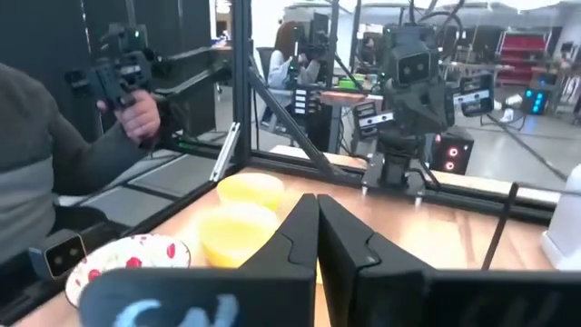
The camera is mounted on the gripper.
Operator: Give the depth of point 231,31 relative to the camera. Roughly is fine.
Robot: 69 cm
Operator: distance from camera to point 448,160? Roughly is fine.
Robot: 226 cm
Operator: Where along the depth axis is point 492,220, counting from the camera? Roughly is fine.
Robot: 56 cm
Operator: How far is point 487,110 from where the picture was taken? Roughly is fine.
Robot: 41 cm
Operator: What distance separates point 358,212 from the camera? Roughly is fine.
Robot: 59 cm
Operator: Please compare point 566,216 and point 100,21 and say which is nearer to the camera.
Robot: point 566,216
